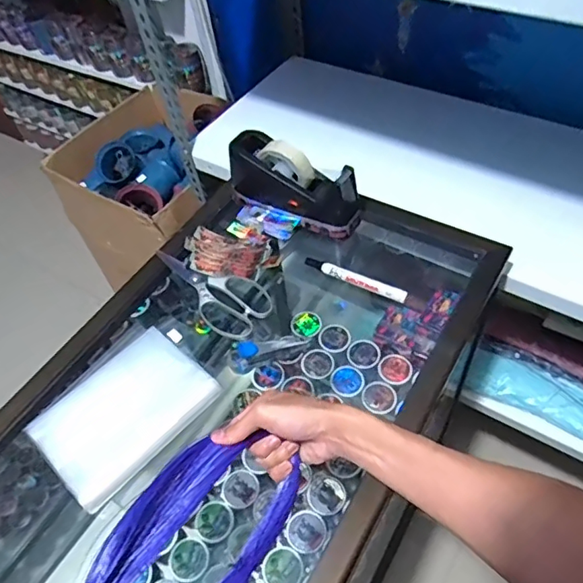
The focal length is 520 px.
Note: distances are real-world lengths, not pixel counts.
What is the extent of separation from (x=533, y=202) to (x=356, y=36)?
528 millimetres

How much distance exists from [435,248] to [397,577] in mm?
1653

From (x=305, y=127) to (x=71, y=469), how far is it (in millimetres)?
748

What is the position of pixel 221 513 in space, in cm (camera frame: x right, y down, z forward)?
(-10.1, 32.1, 74.7)

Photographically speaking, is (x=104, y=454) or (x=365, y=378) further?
(x=365, y=378)

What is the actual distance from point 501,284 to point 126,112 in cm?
101.1

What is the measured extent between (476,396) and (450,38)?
712mm

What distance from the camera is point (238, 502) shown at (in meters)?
0.758

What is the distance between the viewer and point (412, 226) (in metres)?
0.761

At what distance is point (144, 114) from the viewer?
4.403ft

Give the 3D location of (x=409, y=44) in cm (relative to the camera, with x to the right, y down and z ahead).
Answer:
(24.0, -50.1, 105.1)

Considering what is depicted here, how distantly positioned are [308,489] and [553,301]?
0.448m

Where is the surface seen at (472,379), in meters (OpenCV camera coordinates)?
(0.375, 0.182, 1.073)

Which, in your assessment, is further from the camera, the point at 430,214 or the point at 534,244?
the point at 430,214

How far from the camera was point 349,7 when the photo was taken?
1.044m

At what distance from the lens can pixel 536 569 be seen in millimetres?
363

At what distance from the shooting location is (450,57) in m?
1.030

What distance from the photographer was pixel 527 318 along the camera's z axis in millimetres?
1105

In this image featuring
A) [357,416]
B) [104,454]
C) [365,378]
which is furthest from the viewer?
[365,378]

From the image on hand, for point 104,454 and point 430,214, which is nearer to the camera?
point 104,454

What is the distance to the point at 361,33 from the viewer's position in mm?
1090

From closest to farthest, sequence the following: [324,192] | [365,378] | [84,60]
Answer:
[324,192], [365,378], [84,60]

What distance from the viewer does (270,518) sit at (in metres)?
0.495
